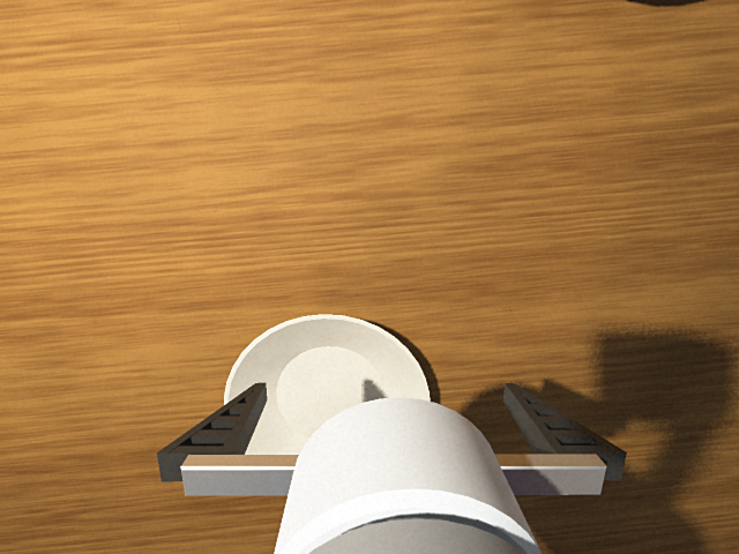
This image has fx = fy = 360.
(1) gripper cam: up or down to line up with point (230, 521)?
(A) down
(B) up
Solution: (A) down
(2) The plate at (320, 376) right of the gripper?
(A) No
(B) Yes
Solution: (A) No
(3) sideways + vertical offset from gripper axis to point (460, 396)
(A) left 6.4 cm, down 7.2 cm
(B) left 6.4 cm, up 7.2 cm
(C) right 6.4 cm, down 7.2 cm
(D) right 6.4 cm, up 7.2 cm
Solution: (C) right 6.4 cm, down 7.2 cm
